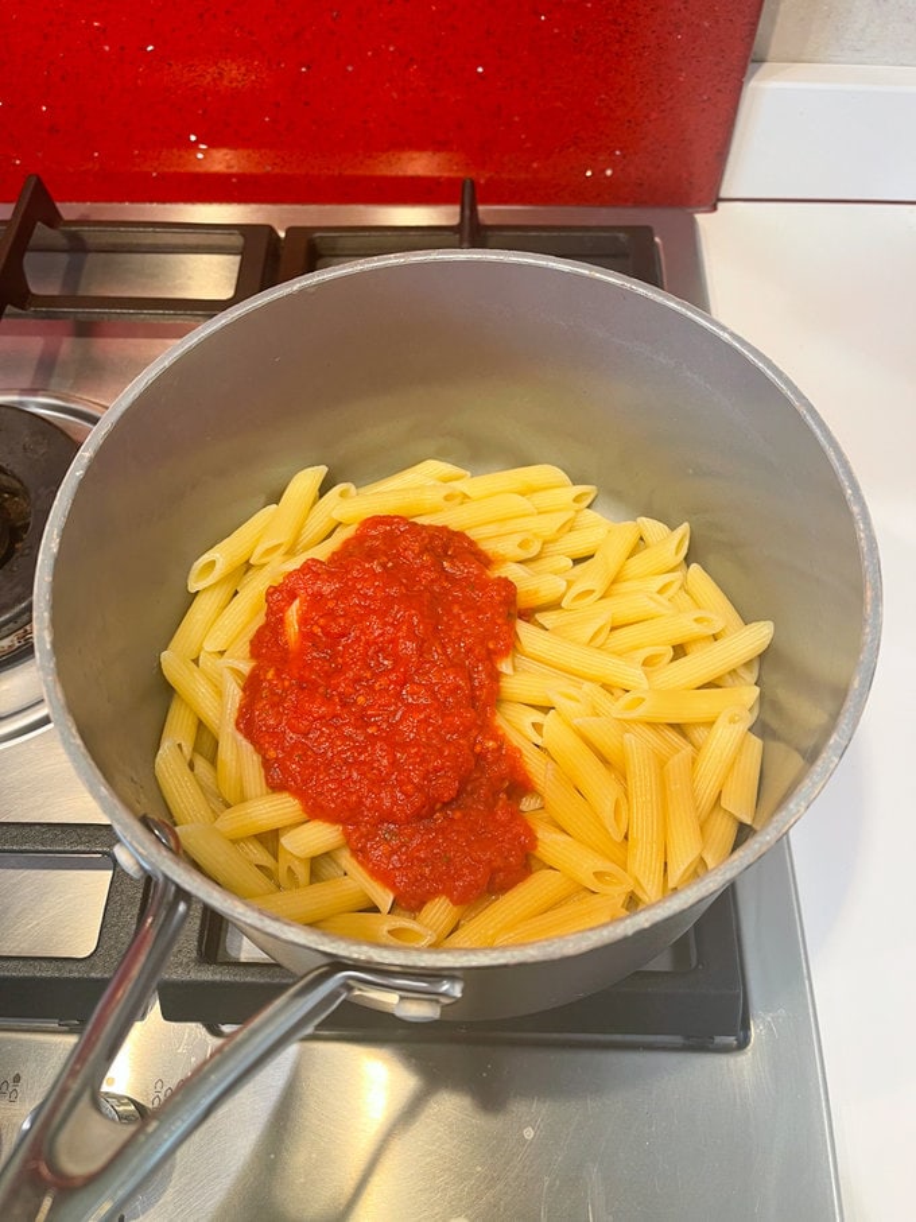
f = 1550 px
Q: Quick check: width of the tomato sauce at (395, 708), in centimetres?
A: My estimate is 7.5 centimetres.
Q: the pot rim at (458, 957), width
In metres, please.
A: Something like 0.199 metres.
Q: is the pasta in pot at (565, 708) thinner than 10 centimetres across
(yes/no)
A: No
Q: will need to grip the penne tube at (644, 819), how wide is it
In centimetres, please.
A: Approximately 1.0 centimetres.
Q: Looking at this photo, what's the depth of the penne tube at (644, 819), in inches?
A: 17.5 inches, roughly.
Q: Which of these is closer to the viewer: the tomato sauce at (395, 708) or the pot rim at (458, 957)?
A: Going with the pot rim.
